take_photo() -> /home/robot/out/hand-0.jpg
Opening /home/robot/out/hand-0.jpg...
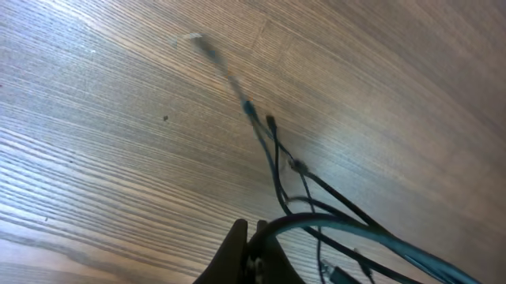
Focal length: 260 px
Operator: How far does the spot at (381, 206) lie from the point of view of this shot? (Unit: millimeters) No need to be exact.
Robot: I'd say 407mm.
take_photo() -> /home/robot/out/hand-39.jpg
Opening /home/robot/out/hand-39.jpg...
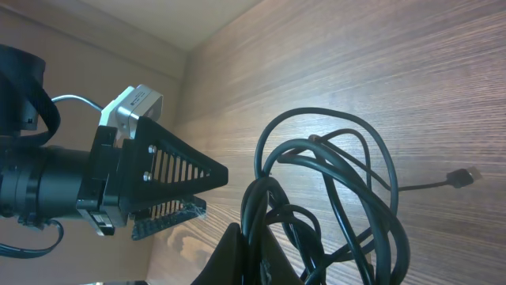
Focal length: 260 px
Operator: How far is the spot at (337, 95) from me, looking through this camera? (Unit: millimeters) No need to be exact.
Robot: Somewhere near 398mm.
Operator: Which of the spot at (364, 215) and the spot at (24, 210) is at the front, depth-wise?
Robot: The spot at (24, 210) is the nearer one.
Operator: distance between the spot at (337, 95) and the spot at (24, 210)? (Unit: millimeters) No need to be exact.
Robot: The distance is about 386mm.
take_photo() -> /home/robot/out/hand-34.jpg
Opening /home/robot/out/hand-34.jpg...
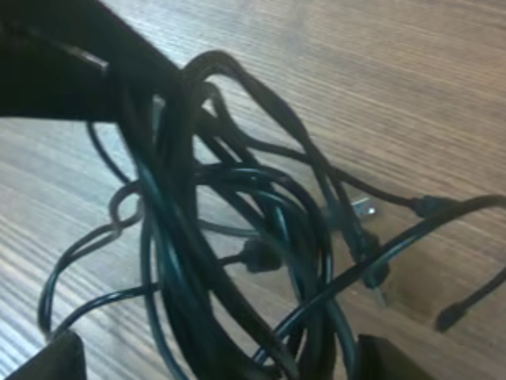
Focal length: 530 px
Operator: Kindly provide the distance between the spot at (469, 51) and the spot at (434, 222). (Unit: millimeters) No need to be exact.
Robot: Somewhere around 94mm.
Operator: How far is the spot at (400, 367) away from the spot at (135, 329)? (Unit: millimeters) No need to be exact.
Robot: Somewhere around 243mm.
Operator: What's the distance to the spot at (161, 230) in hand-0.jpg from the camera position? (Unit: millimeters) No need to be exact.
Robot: Estimated at 321mm.
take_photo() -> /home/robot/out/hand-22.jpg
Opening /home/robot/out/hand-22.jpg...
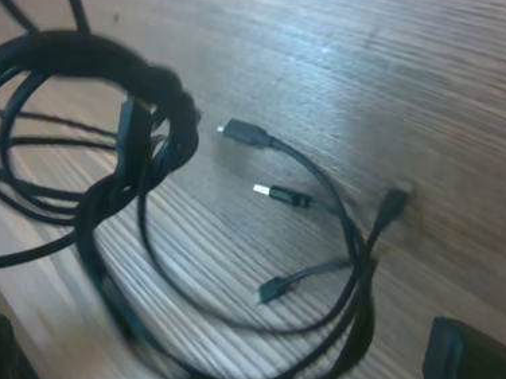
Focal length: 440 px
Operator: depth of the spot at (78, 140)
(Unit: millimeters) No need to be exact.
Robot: Its depth is about 369mm.
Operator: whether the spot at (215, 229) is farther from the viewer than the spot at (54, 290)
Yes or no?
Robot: no
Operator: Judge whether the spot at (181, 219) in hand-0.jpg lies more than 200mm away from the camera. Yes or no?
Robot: yes
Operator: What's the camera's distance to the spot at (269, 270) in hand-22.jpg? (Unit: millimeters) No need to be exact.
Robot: Roughly 253mm.
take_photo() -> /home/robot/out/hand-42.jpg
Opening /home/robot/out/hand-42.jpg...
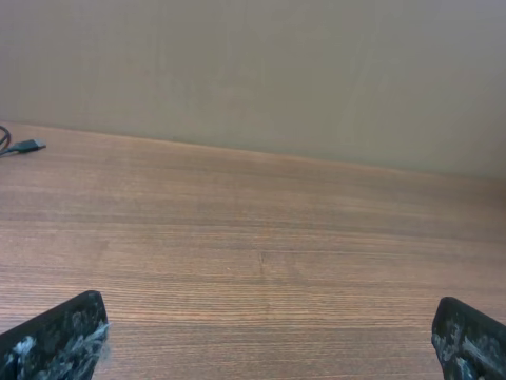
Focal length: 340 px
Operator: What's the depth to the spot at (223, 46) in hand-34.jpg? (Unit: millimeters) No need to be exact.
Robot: 323mm.
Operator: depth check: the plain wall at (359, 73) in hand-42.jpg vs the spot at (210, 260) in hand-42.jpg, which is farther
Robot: The plain wall at (359, 73) in hand-42.jpg is farther.
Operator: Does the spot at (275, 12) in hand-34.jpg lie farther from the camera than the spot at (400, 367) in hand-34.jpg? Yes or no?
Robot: yes
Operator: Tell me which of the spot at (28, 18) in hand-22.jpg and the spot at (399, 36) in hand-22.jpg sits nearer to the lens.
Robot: It's the spot at (399, 36) in hand-22.jpg.
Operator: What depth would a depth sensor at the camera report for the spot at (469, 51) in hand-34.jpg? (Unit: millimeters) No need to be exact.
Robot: The camera is 286mm from the spot at (469, 51) in hand-34.jpg.
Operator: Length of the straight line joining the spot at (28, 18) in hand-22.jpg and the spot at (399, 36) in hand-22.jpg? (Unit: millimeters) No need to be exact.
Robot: The distance is about 385mm.
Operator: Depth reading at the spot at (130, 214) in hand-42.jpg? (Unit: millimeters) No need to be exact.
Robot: The depth is 410mm.
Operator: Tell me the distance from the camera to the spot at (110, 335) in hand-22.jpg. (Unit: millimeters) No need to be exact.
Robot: I'd say 329mm.
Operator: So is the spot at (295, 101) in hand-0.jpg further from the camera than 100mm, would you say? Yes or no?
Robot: yes
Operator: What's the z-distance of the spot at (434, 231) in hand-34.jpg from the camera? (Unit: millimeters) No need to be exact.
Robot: I'd estimate 273mm.
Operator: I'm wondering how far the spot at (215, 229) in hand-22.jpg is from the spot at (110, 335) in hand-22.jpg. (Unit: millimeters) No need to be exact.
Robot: Roughly 133mm in a straight line.
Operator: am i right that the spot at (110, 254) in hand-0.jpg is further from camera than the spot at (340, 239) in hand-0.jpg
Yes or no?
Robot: no
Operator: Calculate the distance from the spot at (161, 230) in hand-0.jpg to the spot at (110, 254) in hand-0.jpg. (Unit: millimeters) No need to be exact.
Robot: The distance is about 66mm.
